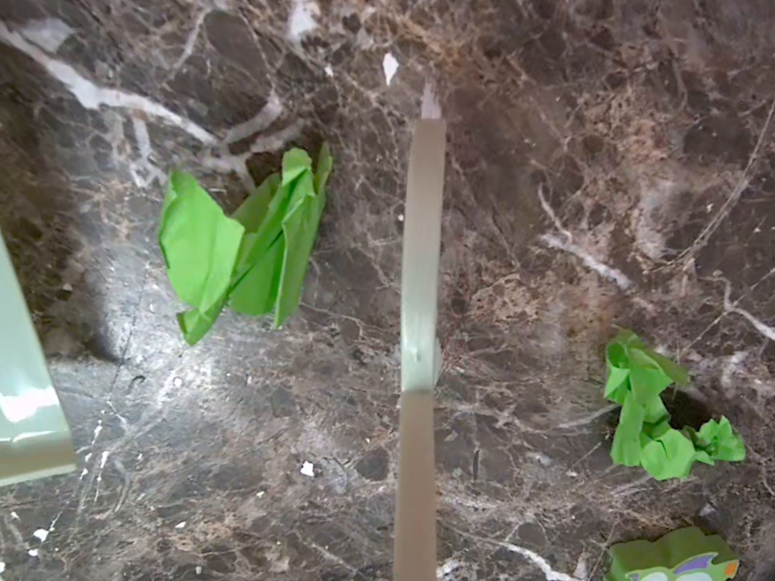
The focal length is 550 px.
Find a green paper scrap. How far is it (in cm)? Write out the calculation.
Position in the image: (235, 259)
Opposite edges: (165, 261), (316, 233)
Size in pixels = sqrt((316 - 165)^2 + (261 - 233)^2) = 154 px
Actual size ≈ 4.9 cm
Distance = focal length * actual size / size in pixels = 550 * 4.9 / 154 = 17.5 cm
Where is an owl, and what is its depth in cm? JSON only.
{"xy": [667, 577], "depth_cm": 29.7}
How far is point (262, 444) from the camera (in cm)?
23.8
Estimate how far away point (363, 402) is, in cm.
23.8
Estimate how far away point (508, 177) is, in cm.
20.7
